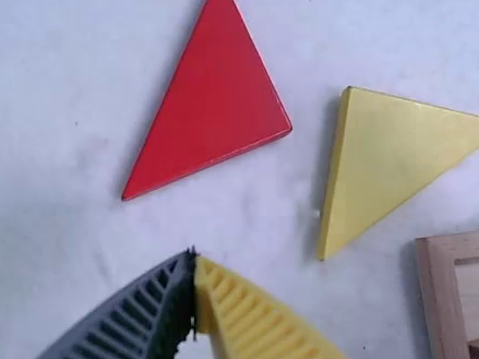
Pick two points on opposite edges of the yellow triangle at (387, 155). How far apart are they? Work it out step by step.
True size ≈ 4.6 cm
Edge pixels: (341, 92), (415, 194)
Size in the image = sqrt((415 - 341)^2 + (194 - 92)^2) = 126 px
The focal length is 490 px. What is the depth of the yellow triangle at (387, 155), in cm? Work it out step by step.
Distance = focal length * true size / size in the image = 490 * 4.6 / 126 = 17.9 cm
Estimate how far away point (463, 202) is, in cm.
19.3
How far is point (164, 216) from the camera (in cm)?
17.6
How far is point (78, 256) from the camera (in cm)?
17.0
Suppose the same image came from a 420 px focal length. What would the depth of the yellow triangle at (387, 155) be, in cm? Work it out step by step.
Distance = focal length * true size / size in the image = 420 * 4.6 / 126 = 15.3 cm
